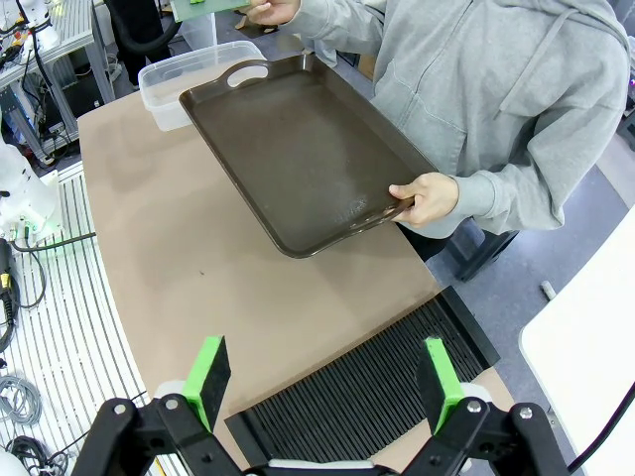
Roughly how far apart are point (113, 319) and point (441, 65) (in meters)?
0.863

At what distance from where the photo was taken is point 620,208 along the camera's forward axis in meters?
2.204

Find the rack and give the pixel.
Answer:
(367, 392)

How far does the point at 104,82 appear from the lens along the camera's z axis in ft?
5.018

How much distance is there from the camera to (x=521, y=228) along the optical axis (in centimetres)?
58.3

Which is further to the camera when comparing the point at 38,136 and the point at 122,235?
the point at 38,136

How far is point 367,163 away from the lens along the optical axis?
0.589 metres

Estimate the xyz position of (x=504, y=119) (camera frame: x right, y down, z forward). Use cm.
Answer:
(32.2, -21.7, 53.8)

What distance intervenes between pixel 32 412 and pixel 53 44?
4.795 feet

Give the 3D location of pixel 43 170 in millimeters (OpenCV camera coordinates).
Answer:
(-1710, -466, 1732)

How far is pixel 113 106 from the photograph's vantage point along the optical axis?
0.852m

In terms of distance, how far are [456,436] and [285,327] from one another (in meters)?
0.574

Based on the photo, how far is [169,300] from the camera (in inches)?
24.90

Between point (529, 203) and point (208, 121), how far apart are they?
1.899 ft

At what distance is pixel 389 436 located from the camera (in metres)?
0.547

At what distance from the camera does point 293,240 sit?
0.496 m

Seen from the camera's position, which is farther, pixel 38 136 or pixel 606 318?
pixel 38 136

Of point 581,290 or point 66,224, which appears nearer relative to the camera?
point 581,290
